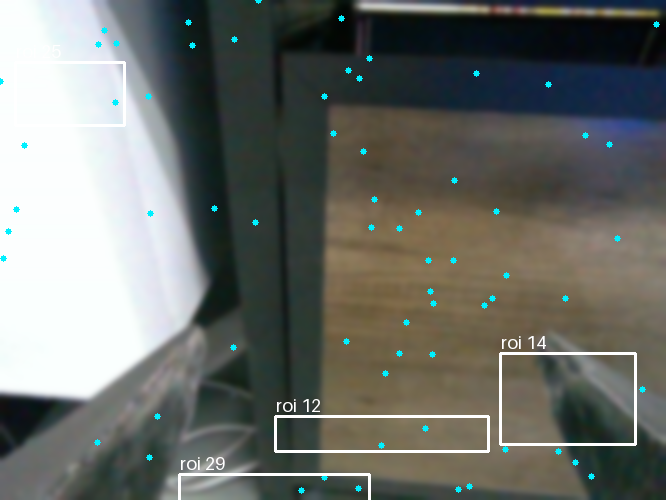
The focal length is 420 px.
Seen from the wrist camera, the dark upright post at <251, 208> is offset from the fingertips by 6.4 centimeters to the left.
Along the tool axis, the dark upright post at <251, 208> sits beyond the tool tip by 18.2 centimeters.
